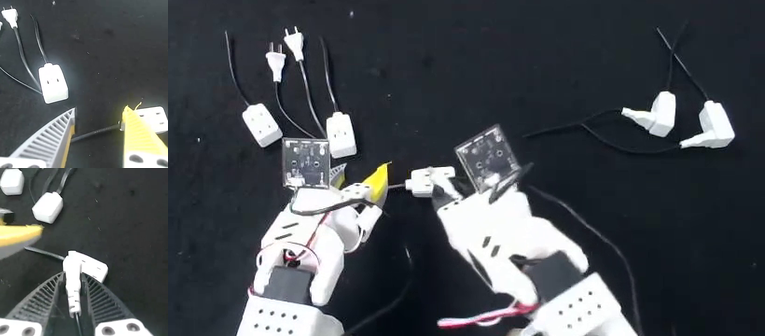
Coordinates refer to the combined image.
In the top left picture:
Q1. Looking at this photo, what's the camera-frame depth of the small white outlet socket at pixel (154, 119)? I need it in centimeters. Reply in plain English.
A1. From the viewpoint of this photo, the small white outlet socket at pixel (154, 119) is 18.4 cm away.

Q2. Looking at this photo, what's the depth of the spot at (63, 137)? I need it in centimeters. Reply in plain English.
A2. From the viewpoint of this photo, the spot at (63, 137) is 9.1 cm away.

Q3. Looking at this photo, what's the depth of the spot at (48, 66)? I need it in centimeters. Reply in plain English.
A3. From the viewpoint of this photo, the spot at (48, 66) is 20.4 cm away.

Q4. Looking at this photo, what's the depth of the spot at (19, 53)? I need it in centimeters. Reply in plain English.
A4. From the viewpoint of this photo, the spot at (19, 53) is 23.7 cm away.

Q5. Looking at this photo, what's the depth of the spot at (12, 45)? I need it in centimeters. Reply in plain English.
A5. From the viewpoint of this photo, the spot at (12, 45) is 24.2 cm away.

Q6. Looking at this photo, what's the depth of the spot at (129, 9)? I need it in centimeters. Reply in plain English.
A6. From the viewpoint of this photo, the spot at (129, 9) is 31.5 cm away.

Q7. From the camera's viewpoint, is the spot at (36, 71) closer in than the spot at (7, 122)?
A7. no

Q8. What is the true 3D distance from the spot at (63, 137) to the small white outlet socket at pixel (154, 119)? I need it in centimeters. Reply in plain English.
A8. The spot at (63, 137) and the small white outlet socket at pixel (154, 119) sit about 13.3 cm from each other.

